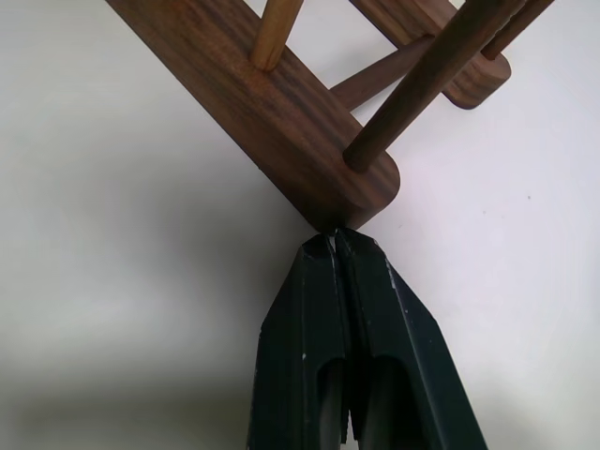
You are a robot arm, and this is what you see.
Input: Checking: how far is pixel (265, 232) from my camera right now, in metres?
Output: About 0.10 m.
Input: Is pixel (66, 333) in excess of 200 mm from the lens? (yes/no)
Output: no
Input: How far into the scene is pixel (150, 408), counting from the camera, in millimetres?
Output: Somewhere near 77 mm.
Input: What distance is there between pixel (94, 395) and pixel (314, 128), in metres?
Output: The distance is about 0.08 m.
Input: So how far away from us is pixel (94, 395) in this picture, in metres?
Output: The camera is 0.07 m from pixel (94, 395).
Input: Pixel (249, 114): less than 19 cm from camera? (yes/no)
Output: yes
